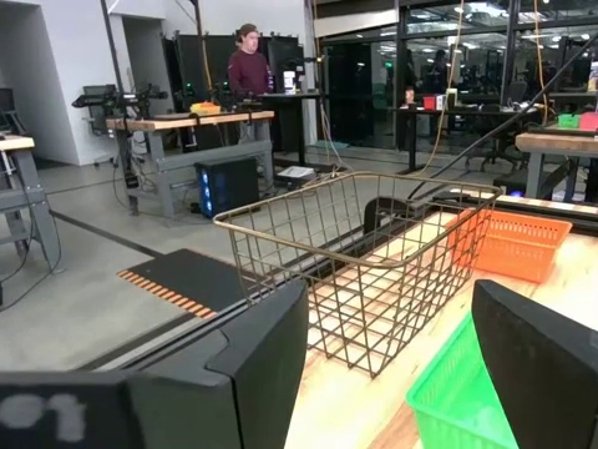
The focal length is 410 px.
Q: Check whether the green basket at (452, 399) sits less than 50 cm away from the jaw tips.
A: yes
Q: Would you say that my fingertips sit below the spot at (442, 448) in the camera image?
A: no
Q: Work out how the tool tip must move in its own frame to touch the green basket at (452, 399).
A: right 6.4 cm; down 17.9 cm; forward 15.4 cm
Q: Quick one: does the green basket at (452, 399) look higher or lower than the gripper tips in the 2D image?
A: lower
